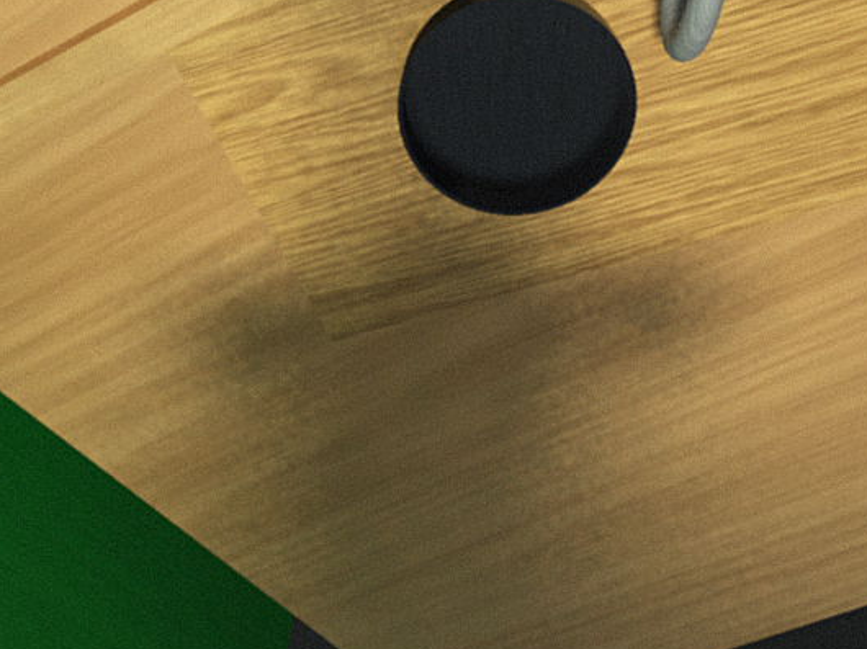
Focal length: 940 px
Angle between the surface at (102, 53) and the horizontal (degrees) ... 0
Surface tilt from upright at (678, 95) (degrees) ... 90
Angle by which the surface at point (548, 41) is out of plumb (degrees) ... 90
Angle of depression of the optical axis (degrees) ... 50
